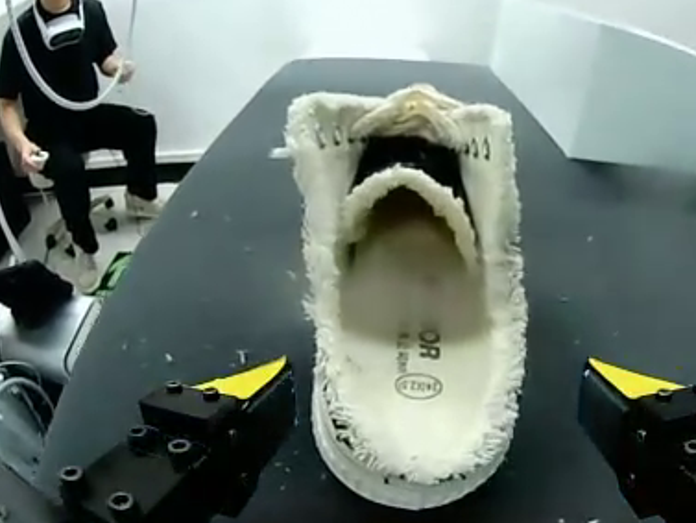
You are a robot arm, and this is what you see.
Input: distance camera the shoe near 412,309
Report lengths in inches.
Output: The scene depth at the shoe near 412,309 is 6.4 in.
Input: Depth to the spot at pixel 556,191, please. Report lengths in inches.
Output: Looking through the camera, the spot at pixel 556,191 is about 11.1 in away.
Input: If I'm looking through this camera, how far away is the spot at pixel 165,183? Report lengths in inches.
Output: The spot at pixel 165,183 is at a depth of 72.0 in.
Input: Tell me how far it is between the shoe near 412,309 and the spot at pixel 165,183. Report lengths in inches.
Output: In the real scene, the shoe near 412,309 and the spot at pixel 165,183 are separated by 77.7 in, point to point.
Input: Who's closer to the camera, the spot at pixel 364,276 or the spot at pixel 637,95?
Output: Measured from the camera, the closer of the spot at pixel 364,276 and the spot at pixel 637,95 is the spot at pixel 364,276.
Input: whether the spot at pixel 122,185 is farther from the viewer than the spot at pixel 324,182
(Y/N)
Output: Y.
Input: What distance separates the spot at pixel 482,392 from the camera? Report lengths in inches.
Output: The spot at pixel 482,392 sits 4.6 in from the camera.
Input: dist the spot at pixel 122,185 to the spot at pixel 482,392? Report lengths in inches.
Output: The distance from the spot at pixel 122,185 to the spot at pixel 482,392 is 89.0 in.
